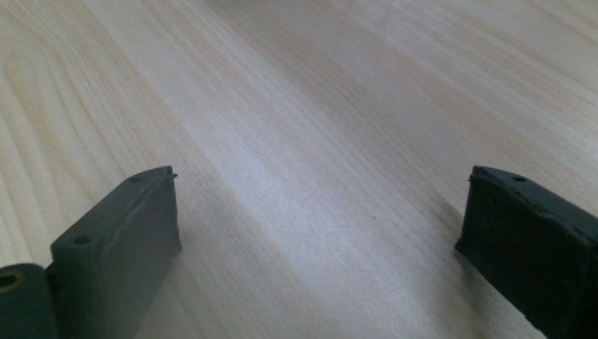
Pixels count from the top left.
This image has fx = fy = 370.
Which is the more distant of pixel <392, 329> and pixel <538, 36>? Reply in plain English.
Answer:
Of pixel <392, 329> and pixel <538, 36>, the more distant from the viewpoint is pixel <538, 36>.
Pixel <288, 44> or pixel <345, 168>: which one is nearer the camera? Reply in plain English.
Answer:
Between pixel <288, 44> and pixel <345, 168>, the one closer to the camera is pixel <345, 168>.
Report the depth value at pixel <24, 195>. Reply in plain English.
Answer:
The image puts pixel <24, 195> at a depth of 4.2 inches.
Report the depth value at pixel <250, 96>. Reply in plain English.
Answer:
Relative to the camera, pixel <250, 96> sits at a depth of 4.9 inches.
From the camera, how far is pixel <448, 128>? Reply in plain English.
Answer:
Pixel <448, 128> is at a depth of 4.7 inches.
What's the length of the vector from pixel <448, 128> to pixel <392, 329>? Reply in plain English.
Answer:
Measured in 3D, the distance from pixel <448, 128> to pixel <392, 329> is 2.6 inches.
